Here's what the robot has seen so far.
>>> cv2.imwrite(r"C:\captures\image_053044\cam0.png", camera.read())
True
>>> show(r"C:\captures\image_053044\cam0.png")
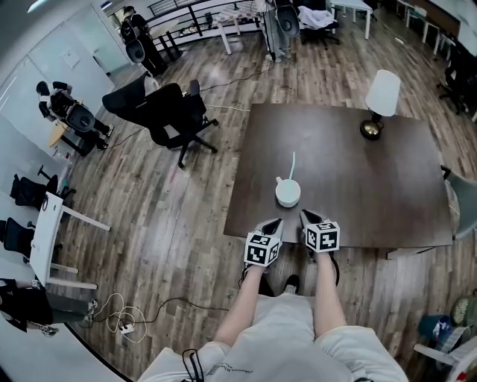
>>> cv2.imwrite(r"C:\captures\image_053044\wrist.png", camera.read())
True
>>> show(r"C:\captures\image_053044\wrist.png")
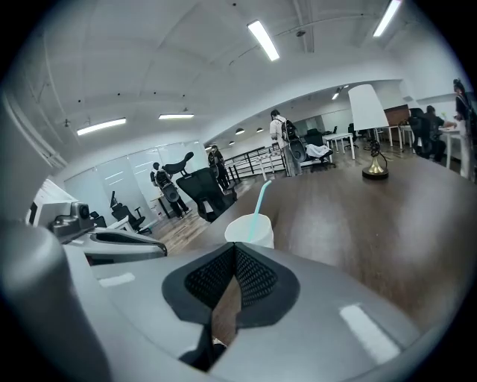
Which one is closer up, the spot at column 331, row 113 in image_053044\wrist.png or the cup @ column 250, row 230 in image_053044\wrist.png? the cup @ column 250, row 230 in image_053044\wrist.png
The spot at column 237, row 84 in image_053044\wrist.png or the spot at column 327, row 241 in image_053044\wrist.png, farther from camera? the spot at column 237, row 84 in image_053044\wrist.png
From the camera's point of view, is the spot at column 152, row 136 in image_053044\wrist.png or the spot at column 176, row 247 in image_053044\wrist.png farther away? the spot at column 152, row 136 in image_053044\wrist.png
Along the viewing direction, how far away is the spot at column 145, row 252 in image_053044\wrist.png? 0.08 m
